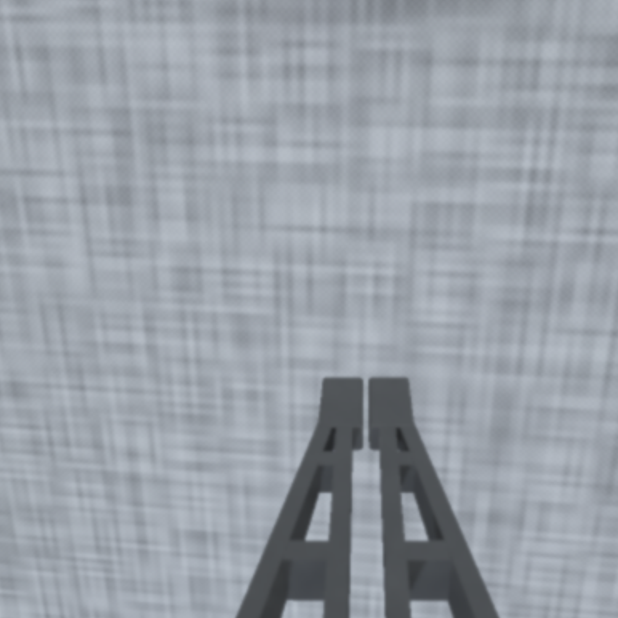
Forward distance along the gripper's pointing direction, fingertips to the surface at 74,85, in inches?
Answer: ~3.1 inches.
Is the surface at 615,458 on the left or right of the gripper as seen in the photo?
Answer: Right.
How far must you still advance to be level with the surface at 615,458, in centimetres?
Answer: ~4.3 centimetres.
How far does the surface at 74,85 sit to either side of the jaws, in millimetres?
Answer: Left by 90 millimetres.
